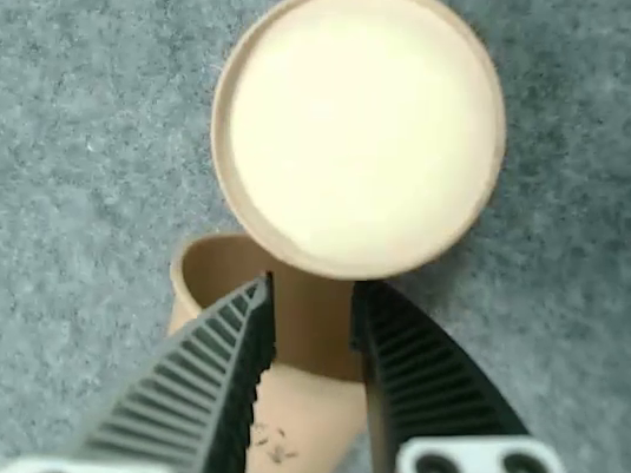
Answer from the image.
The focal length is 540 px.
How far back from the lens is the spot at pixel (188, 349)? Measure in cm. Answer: 10.5
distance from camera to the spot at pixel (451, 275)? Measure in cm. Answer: 19.5
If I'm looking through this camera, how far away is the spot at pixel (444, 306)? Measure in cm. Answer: 19.8
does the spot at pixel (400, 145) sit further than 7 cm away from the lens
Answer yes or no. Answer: Yes.
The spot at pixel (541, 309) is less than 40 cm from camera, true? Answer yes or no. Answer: Yes.
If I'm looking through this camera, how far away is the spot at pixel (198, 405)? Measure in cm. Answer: 9.1
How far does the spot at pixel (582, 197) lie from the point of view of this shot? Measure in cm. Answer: 18.3
